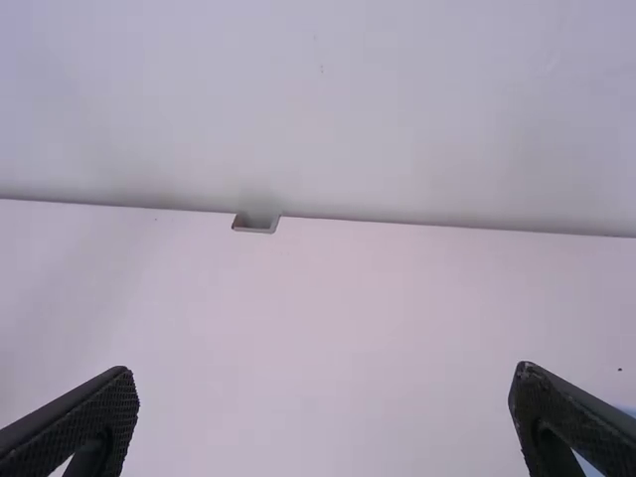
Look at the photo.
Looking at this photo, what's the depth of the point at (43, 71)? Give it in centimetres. Around 46.4 cm.
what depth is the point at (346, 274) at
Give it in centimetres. About 46.7 cm.
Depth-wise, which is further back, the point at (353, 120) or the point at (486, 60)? Probably the point at (353, 120).
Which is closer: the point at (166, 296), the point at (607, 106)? The closer one is the point at (607, 106).
